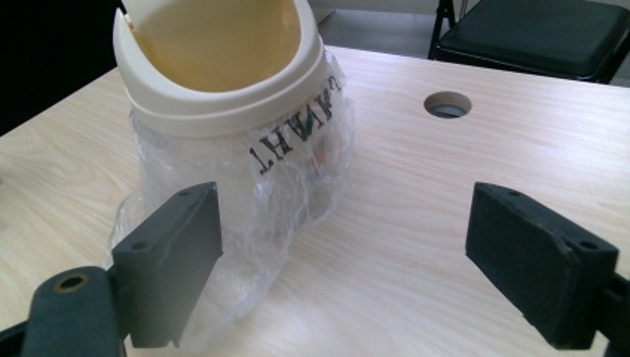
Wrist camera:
Input: Tell which is farther away: the bag at (245, 223) or the point at (449, 39). Return JSON.
Output: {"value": "point at (449, 39)"}
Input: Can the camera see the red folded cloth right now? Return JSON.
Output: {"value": false}
Input: Find the depth of the point at (483, 341). (in inches) No need to be exact. Return JSON.
Output: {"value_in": 8}
Input: Need depth of the bin at (223, 97) from the camera. (in inches) No need to be exact. Return JSON.
Output: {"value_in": 7}
